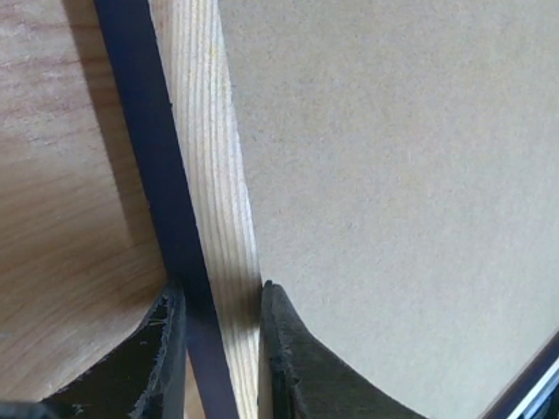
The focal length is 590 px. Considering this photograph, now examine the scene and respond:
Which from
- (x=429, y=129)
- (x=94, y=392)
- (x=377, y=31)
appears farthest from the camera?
(x=429, y=129)

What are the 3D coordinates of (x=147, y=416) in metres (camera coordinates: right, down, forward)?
(-0.016, 0.025, 0.069)

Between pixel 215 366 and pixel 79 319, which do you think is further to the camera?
pixel 215 366

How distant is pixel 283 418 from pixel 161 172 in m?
0.073

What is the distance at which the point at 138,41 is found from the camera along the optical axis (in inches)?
4.47

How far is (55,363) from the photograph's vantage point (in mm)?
132

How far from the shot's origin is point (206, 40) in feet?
0.399

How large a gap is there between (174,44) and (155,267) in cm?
5.6

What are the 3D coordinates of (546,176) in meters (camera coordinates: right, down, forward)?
(0.132, -0.016, 0.306)

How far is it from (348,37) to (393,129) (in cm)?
4.1

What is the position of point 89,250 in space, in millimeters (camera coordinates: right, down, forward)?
(-43, 9, 128)

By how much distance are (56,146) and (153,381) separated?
5.6cm

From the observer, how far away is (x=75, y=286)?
0.129 m

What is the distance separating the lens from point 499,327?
1.109 feet

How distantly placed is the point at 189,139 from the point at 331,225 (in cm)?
7.1

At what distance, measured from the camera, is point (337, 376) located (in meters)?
0.089

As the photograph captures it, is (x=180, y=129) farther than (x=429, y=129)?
No

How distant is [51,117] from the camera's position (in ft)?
0.366

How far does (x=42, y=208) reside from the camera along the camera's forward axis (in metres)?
0.117

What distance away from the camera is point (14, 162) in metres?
0.109

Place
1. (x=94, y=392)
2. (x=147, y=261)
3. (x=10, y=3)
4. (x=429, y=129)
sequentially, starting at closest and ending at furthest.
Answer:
(x=94, y=392) < (x=10, y=3) < (x=147, y=261) < (x=429, y=129)

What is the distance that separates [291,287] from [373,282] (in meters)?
0.046

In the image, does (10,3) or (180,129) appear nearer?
(10,3)
